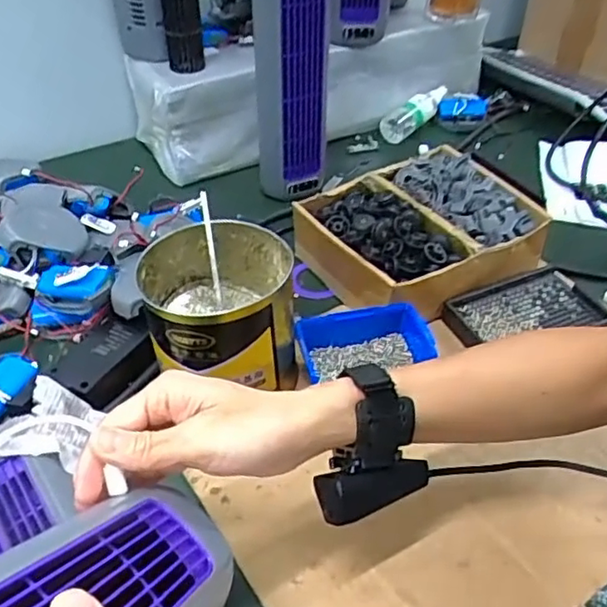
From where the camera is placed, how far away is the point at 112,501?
1.067 feet

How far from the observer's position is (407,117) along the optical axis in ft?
3.05

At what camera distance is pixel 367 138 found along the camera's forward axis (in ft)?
3.03

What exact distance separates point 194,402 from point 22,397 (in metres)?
0.24

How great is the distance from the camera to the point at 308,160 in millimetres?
775

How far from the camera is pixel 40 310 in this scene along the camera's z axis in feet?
1.93

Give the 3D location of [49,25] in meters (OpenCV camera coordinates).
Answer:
(-0.343, -0.375, 0.846)

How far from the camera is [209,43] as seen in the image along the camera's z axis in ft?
2.85

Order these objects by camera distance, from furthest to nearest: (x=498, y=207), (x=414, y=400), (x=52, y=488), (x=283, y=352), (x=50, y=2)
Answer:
1. (x=50, y=2)
2. (x=498, y=207)
3. (x=283, y=352)
4. (x=52, y=488)
5. (x=414, y=400)

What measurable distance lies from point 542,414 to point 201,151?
565 mm

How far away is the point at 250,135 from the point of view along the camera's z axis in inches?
32.47

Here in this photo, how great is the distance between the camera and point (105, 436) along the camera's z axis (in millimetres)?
331

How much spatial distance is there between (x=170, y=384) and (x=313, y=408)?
0.08m

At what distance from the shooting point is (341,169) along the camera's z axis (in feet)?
2.81

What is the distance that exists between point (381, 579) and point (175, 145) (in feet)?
1.82

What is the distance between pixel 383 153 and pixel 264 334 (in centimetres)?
49.7

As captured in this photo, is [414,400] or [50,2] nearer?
[414,400]

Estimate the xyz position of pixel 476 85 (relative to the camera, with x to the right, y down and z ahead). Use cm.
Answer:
(29.1, -36.6, 105.3)

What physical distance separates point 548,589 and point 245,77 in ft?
2.16

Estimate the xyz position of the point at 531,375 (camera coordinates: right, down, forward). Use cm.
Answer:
(14.3, 4.5, 39.2)

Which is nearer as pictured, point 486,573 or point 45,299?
point 486,573

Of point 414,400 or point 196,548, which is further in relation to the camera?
point 414,400

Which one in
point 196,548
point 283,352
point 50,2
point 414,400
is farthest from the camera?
point 50,2
